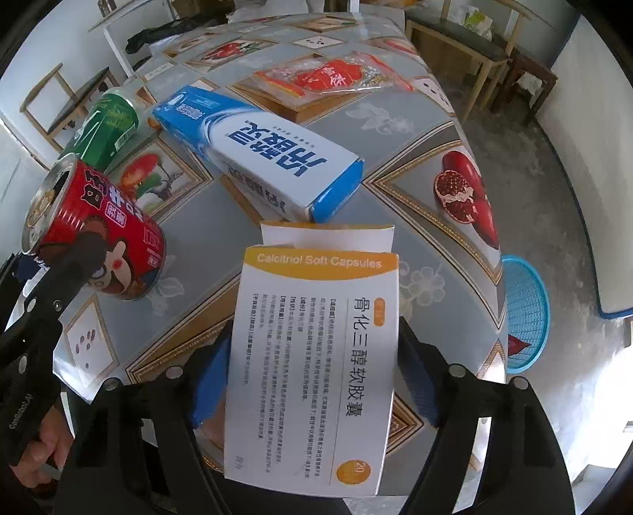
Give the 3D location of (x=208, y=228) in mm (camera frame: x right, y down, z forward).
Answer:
(-70, -22, 150)

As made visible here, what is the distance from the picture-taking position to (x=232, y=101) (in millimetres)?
149

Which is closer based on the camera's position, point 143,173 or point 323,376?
point 323,376

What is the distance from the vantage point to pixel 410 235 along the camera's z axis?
13.7cm

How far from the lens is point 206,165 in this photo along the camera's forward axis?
17.0 cm

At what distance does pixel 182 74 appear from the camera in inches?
9.80

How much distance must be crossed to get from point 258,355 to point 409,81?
287 mm

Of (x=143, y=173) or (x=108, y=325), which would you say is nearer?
(x=108, y=325)

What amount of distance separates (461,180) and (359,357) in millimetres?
146

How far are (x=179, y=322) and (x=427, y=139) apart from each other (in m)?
0.22

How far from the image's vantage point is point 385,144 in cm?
16.4

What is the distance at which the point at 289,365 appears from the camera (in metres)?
0.09

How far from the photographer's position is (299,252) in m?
0.11

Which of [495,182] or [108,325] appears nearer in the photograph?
[108,325]

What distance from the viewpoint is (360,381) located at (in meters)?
0.09

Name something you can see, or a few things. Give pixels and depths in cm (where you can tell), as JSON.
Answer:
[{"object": "red snack packet", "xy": [332, 75], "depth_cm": 19.2}, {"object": "blue basket", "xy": [526, 309]}, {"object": "toothpaste box", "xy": [269, 155], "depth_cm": 12.4}, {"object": "white-and-orange capsule box", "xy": [317, 349], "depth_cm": 9.2}]

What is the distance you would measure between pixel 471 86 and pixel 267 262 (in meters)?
1.64

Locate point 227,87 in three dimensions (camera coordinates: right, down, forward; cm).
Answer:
(-9.8, -19.8, 21.3)
